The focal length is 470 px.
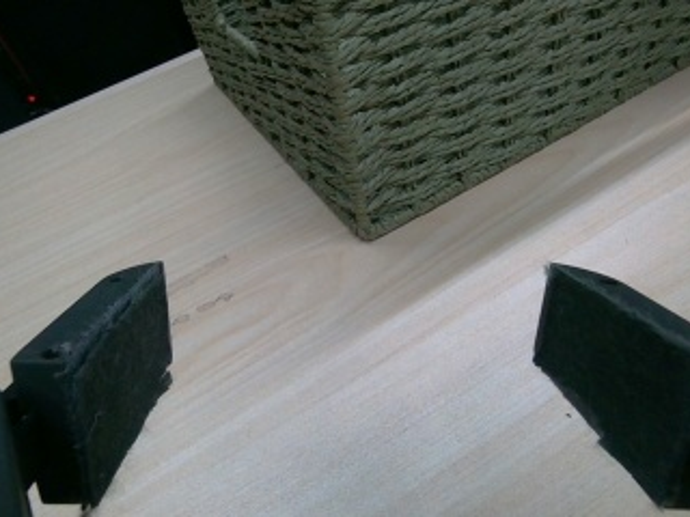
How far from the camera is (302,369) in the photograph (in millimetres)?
195

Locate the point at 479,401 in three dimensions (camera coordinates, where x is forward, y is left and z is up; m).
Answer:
(0.173, -0.049, -0.052)

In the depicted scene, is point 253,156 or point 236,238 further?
point 253,156

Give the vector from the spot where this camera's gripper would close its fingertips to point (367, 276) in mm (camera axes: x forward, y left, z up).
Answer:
(109, -9, -1)

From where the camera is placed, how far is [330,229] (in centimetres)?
24.9

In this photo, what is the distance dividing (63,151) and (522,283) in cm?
36.4

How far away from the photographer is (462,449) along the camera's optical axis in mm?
163

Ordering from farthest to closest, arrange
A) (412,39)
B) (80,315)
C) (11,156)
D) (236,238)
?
(11,156), (236,238), (412,39), (80,315)

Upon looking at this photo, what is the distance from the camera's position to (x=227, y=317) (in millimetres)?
221

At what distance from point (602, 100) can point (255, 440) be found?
250 mm

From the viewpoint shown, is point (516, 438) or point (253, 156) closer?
point (516, 438)

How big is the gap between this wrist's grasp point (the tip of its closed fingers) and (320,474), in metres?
0.086

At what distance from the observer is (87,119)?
0.405 m

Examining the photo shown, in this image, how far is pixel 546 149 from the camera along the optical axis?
0.857 ft

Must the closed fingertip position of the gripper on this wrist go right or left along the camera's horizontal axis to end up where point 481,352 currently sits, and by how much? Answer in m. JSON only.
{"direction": "right", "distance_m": 0.051}

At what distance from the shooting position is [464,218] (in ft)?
0.778

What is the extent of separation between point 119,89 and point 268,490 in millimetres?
414

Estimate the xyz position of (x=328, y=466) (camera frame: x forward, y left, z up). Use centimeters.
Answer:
(16.7, 0.6, -7.4)

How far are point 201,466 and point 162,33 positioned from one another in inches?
48.78

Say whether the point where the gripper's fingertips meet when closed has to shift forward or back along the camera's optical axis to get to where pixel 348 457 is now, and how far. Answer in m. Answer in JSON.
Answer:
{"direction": "forward", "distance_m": 0.054}

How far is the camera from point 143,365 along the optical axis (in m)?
0.081

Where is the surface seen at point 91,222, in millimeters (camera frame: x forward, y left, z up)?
(296, 167, 23)

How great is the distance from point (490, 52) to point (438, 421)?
0.156 meters

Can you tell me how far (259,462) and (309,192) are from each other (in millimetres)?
154

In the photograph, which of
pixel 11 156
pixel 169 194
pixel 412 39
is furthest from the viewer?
pixel 11 156

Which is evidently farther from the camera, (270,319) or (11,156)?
(11,156)

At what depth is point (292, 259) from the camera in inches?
9.43
